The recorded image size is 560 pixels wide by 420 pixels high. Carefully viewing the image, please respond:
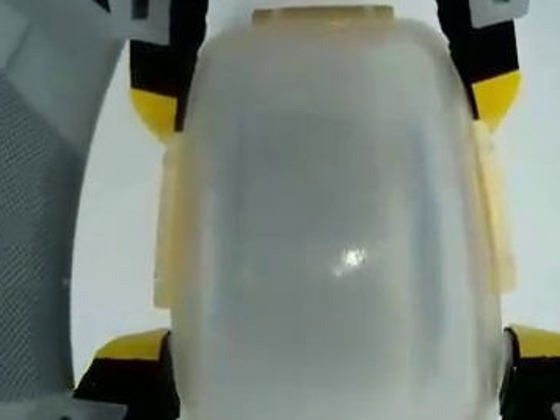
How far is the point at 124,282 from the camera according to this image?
187 mm

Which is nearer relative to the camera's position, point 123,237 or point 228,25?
point 123,237

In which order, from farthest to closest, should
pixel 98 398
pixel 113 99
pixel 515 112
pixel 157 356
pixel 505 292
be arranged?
1. pixel 113 99
2. pixel 515 112
3. pixel 505 292
4. pixel 157 356
5. pixel 98 398

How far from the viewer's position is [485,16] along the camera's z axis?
0.264 feet

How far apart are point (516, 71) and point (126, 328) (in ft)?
0.791

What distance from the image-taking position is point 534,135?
0.170 metres

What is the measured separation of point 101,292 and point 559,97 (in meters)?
0.350

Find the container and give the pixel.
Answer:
[331,246]

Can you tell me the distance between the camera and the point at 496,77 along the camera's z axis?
0.102m

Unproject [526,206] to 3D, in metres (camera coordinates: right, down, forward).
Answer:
(0.147, 0.001, 0.161)

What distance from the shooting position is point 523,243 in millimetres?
156

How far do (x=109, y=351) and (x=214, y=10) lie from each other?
250 mm

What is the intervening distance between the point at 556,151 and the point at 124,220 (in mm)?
290

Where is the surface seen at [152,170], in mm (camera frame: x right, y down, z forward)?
(-82, -24, 202)

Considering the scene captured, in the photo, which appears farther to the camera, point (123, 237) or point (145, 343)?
point (123, 237)

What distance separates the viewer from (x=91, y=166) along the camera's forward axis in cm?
21.1

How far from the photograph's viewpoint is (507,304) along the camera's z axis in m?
0.149

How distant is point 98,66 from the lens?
23.2 cm
